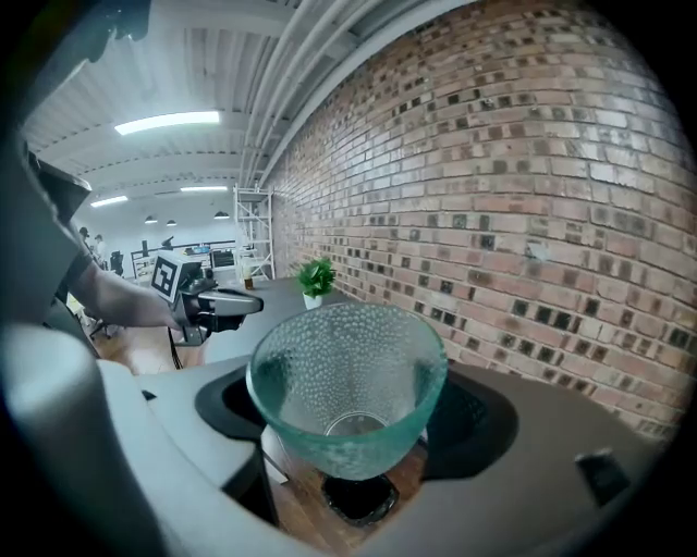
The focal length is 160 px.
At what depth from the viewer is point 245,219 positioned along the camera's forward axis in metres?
2.42

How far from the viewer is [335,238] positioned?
1.10 m

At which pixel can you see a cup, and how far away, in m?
(350, 370), 0.101 m

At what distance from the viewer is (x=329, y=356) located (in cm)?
9.9

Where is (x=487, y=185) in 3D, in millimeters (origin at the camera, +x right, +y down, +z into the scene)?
(434, -279, 380)

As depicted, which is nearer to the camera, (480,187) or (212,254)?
(480,187)

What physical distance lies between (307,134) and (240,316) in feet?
5.80

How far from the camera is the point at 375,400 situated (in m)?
0.10

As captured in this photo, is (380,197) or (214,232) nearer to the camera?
(380,197)

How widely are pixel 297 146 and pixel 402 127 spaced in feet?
4.69

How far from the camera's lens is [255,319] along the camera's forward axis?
75.0 centimetres

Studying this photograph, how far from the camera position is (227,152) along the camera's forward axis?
99.03 inches

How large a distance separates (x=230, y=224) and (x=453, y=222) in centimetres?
566.3

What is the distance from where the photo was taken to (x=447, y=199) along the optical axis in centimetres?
49.9

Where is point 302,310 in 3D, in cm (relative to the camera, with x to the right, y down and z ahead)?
(-25.0, 19.6, 86.9)

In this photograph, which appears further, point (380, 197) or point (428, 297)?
point (380, 197)

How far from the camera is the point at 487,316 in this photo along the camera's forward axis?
0.44m

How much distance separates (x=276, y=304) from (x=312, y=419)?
0.94 metres
